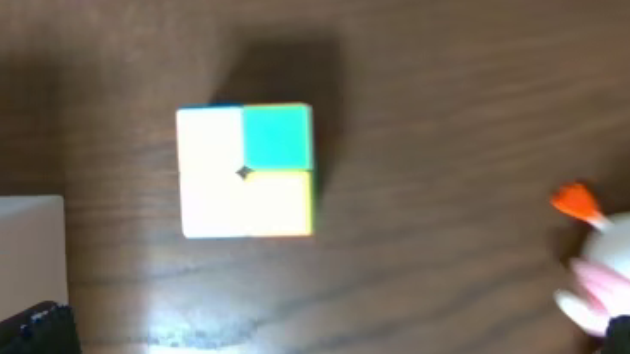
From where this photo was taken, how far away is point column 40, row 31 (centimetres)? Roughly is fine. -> 26
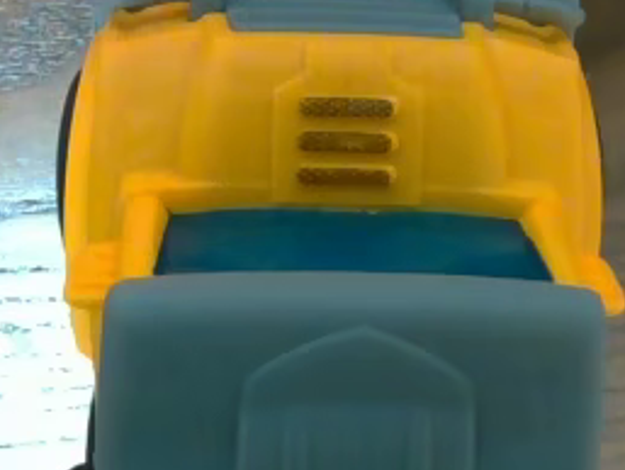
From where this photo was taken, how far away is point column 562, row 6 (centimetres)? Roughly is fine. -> 9
